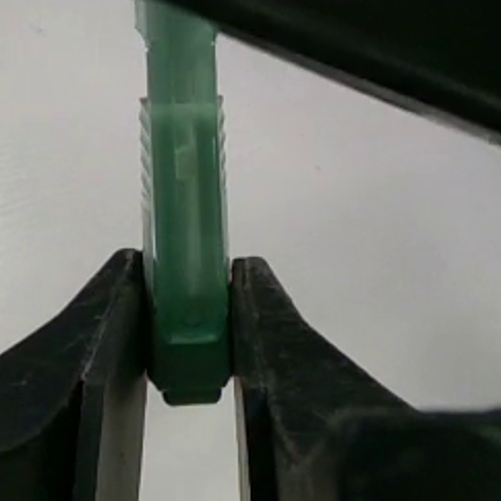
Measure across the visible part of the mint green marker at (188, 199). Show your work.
True size ~ 1.2 cm
Edge pixels: (143, 201), (224, 198)
Apparent size = sqrt((224 - 143)**2 + (201 - 198)**2) = 81 px
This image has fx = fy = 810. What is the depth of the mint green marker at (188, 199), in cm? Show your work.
Distance from the camera = focal length * true size / apparent size = 810 * 1.2 / 81 = 12.0 cm
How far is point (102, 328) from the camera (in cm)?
10.3
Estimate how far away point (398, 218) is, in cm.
49.2
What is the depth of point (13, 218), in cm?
32.1
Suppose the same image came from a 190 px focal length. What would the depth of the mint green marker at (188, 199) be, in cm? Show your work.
Distance from the camera = focal length * true size / apparent size = 190 * 1.2 / 81 = 2.8 cm
